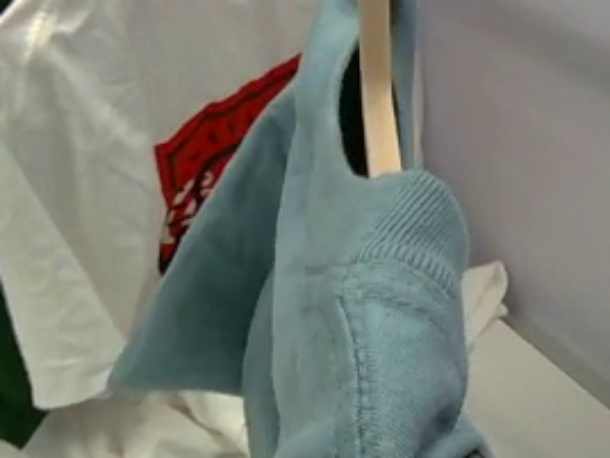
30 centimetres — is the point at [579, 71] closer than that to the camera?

no

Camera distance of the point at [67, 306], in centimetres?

61.2 centimetres

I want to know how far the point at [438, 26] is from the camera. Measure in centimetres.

82.9 centimetres

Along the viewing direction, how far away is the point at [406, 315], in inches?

5.2 inches

